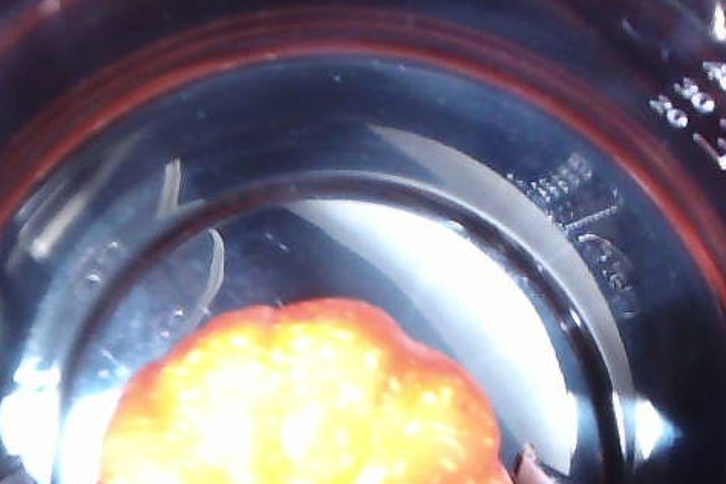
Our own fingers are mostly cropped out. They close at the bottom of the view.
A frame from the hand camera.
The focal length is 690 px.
[INFO] the orange pumpkin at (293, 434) relative to gripper (cm; positive means left and up and forward): -0.3, 2.4, -2.8
